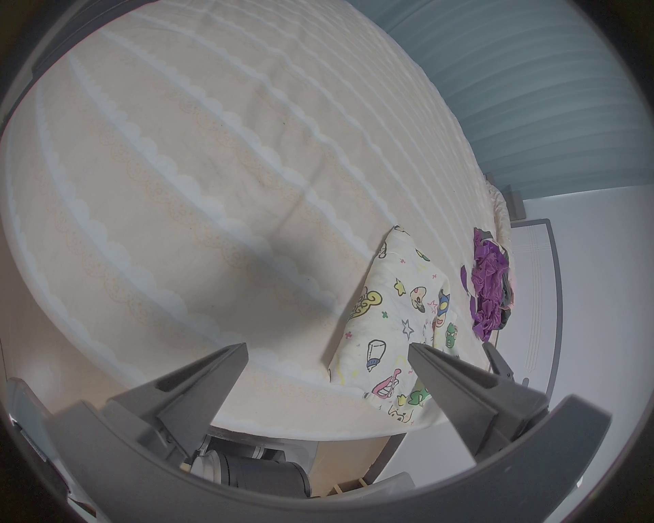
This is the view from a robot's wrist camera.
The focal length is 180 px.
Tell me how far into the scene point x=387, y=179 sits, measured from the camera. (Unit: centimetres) 25.0
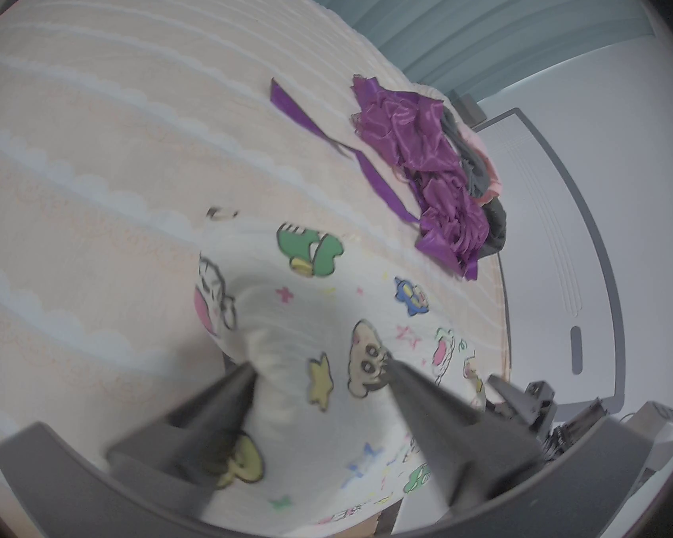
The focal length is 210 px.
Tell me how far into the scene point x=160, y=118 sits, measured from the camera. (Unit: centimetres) 9.4
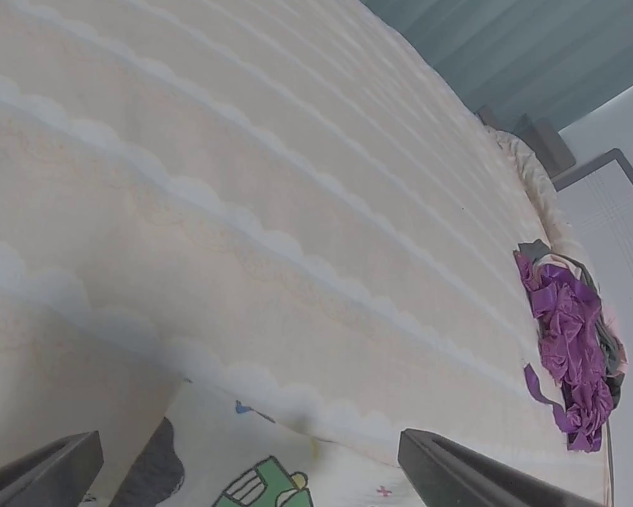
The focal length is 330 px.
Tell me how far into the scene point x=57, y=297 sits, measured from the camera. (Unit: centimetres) 9.1
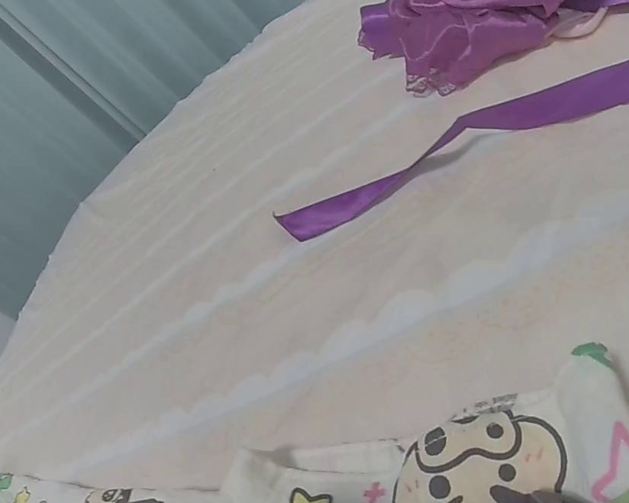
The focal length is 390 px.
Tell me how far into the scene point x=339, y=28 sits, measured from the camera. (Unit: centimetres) 52.0
